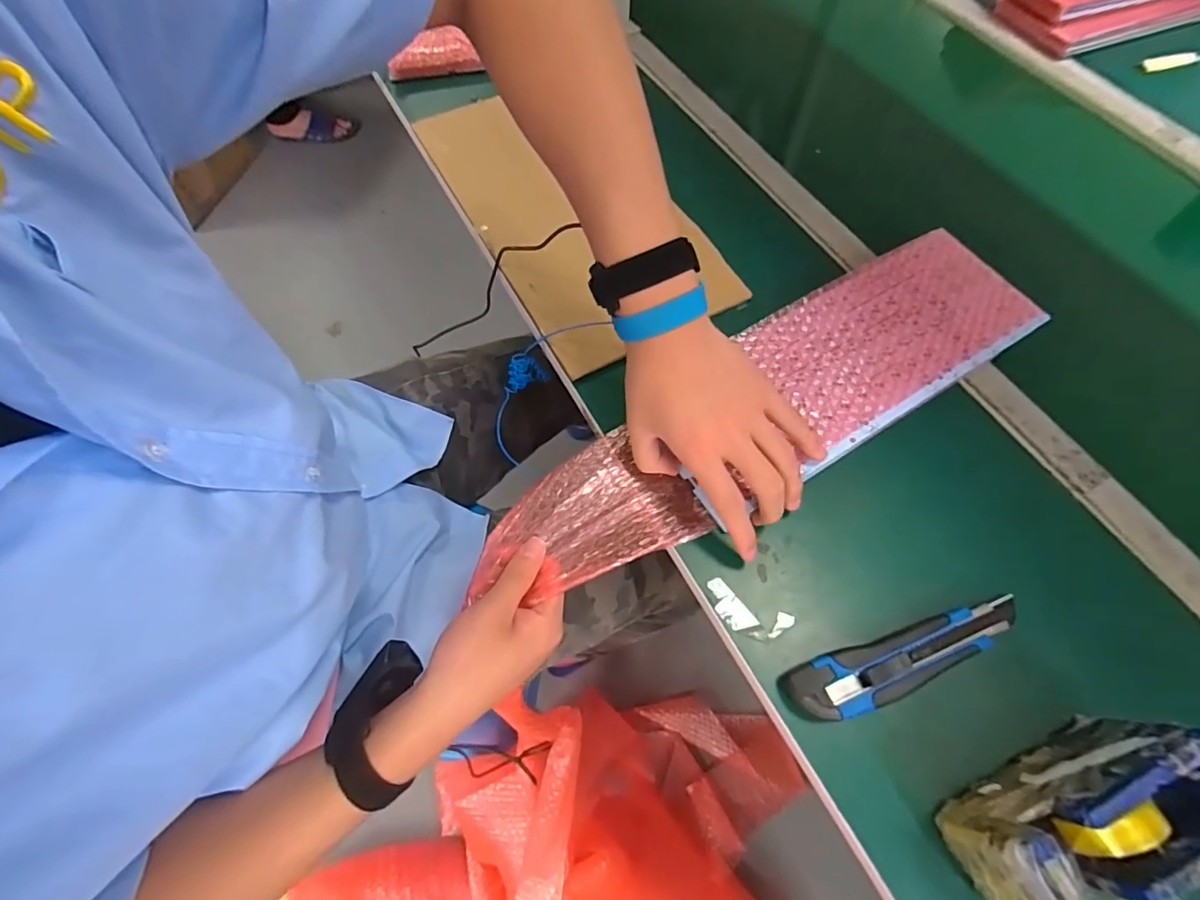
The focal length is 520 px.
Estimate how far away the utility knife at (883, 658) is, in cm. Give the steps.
Edge pixels: (786, 697), (1015, 617)
Physical size across the line of sight: about 16.6 cm
Apparent size = sqrt((1015 - 786)^2 + (697 - 617)^2) = 243 px
Depth = focal length * physical size / apparent size = 520 * 16.6 / 243 = 35.5 cm
